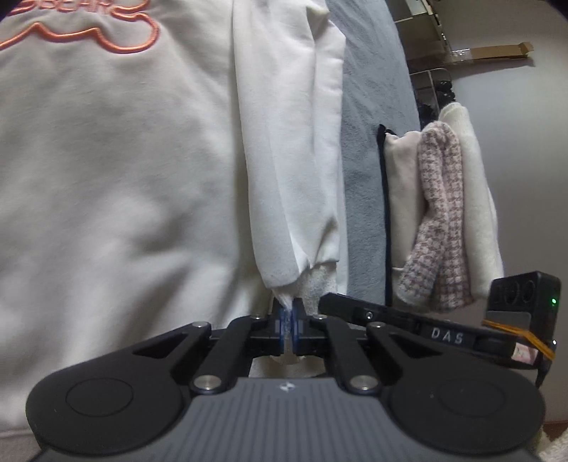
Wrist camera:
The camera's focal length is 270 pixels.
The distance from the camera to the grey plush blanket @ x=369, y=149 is 0.339m.
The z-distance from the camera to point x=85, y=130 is 0.095m.
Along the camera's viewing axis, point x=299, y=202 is 0.178m out.
